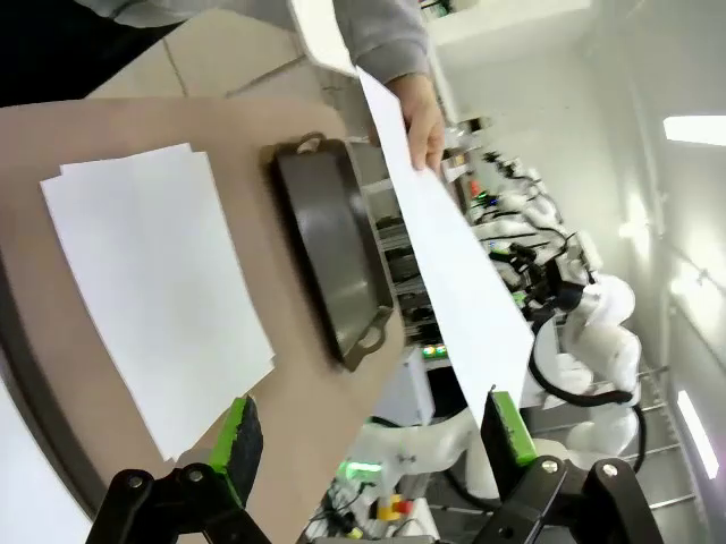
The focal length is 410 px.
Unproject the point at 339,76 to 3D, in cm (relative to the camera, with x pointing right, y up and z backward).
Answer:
(-18.4, 171.7, -325.5)

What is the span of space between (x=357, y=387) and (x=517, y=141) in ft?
15.411

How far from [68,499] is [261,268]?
381 mm

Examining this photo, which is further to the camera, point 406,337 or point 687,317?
point 687,317

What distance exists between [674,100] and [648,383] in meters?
3.126

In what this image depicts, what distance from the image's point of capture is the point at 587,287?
0.668 meters

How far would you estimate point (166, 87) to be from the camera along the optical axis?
155.3 centimetres

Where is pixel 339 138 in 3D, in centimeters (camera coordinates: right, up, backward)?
(-4.7, 30.4, -87.9)

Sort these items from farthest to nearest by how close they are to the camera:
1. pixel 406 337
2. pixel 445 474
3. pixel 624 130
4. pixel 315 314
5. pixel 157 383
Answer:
pixel 624 130 > pixel 406 337 > pixel 445 474 > pixel 315 314 > pixel 157 383

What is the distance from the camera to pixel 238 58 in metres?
2.075

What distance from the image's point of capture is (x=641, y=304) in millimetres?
4186

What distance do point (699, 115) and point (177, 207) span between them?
3.225m

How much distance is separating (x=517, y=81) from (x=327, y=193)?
4.670 meters

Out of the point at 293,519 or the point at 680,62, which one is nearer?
the point at 293,519

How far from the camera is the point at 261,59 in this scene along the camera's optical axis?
7.529 ft

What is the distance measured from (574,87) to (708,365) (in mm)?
3481

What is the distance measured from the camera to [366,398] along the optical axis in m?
0.763

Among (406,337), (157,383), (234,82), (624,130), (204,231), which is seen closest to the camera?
(157,383)

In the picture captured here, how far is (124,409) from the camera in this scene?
0.314m

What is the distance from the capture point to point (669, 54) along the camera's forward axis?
2.114m

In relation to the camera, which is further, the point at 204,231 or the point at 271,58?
the point at 271,58

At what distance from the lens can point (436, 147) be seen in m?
0.398

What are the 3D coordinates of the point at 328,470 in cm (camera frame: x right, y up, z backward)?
(-5.1, -30.6, -59.2)
